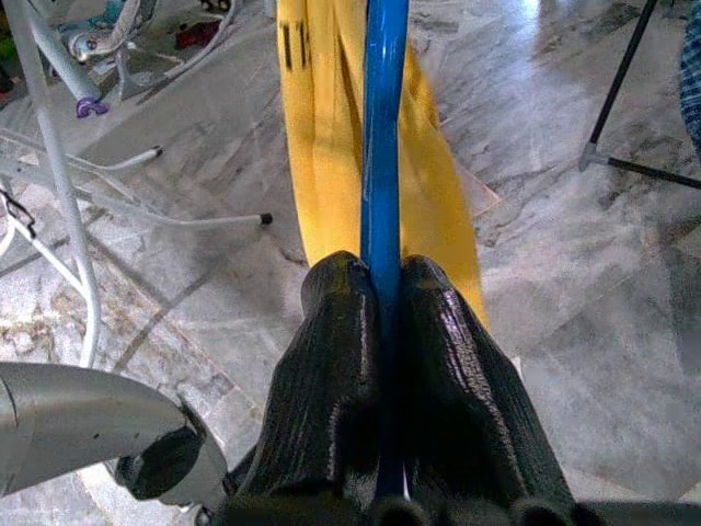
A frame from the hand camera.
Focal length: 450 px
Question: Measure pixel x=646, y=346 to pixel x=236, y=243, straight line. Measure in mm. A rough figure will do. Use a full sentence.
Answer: The distance separating pixel x=646, y=346 and pixel x=236, y=243 is roughly 858 millimeters.

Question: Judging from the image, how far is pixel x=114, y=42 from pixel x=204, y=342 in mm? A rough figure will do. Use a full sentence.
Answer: Pixel x=204, y=342 lies at a distance from pixel x=114, y=42 of about 999 millimeters.

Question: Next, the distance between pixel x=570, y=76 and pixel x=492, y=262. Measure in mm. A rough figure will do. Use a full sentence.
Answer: As the crow flies, pixel x=570, y=76 to pixel x=492, y=262 is 648 millimeters.

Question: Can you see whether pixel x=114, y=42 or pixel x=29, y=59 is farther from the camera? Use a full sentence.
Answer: In this photo, of pixel x=114, y=42 and pixel x=29, y=59, the more distant one is pixel x=114, y=42.

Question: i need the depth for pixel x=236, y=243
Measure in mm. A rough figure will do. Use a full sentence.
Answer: From the lens, pixel x=236, y=243 is about 1041 millimeters away.

